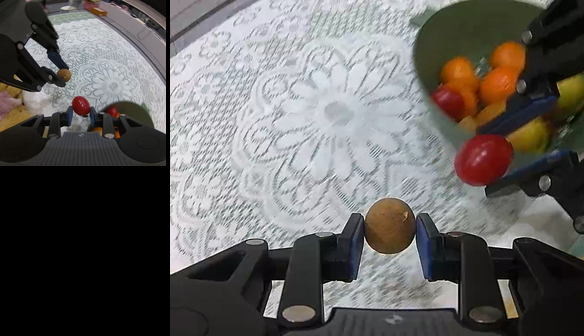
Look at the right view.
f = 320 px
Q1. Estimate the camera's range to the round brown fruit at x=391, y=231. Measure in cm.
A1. about 14.9 cm

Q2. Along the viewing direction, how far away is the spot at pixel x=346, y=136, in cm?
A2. about 32.2 cm

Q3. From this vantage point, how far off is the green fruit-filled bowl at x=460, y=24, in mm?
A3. about 299 mm

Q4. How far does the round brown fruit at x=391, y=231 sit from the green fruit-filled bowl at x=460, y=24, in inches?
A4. about 9.7 in

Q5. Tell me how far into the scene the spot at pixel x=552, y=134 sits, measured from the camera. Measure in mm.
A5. about 271 mm

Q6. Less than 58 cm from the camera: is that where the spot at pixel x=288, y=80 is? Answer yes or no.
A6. yes

